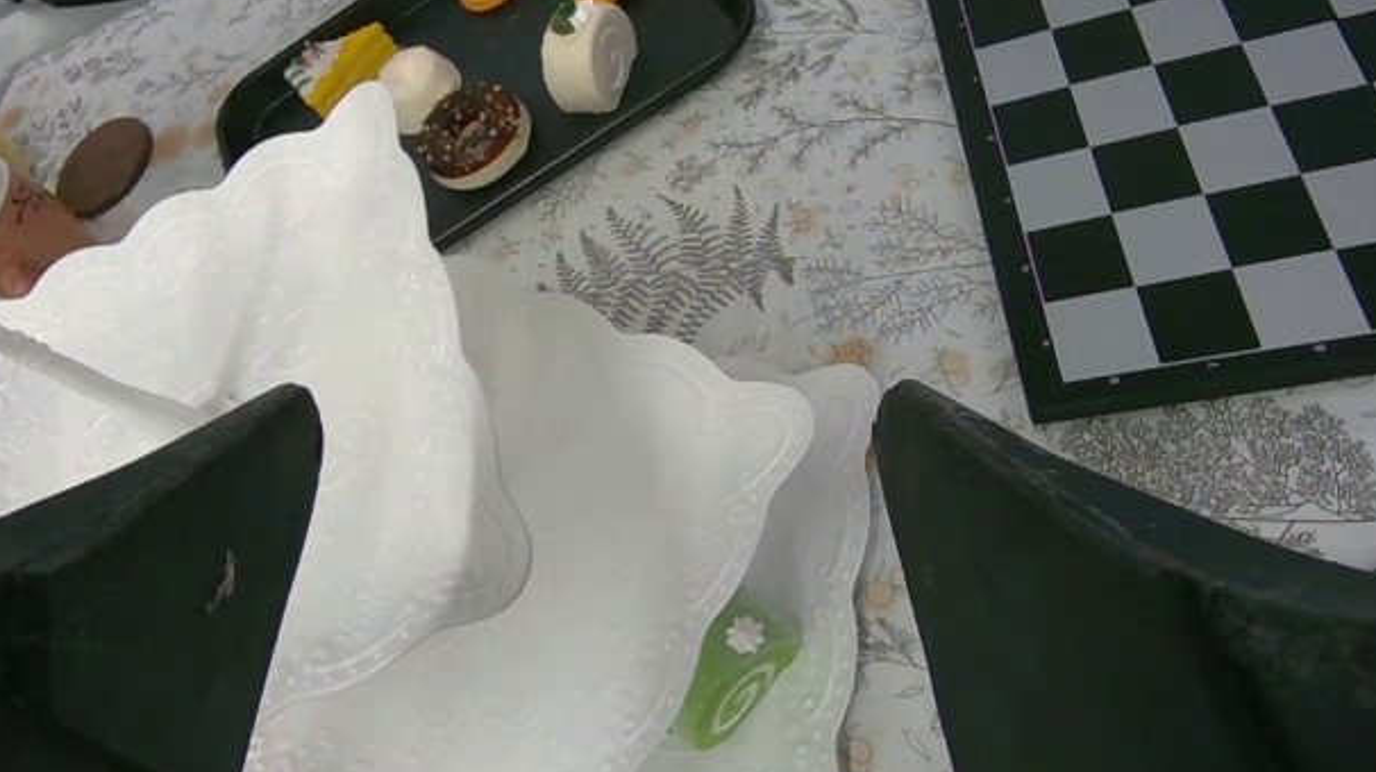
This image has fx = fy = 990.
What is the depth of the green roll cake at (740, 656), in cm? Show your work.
Physical span ≈ 6.0 cm
Edges: (678, 737), (774, 613)
Apparent span = √((774 - 678)² + (737 - 613)²) = 157 px
Depth = focal length × physical span / apparent span = 990 × 6.0 / 157 = 37.8 cm
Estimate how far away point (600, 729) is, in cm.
28.6
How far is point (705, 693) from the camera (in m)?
0.36
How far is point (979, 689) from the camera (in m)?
0.11
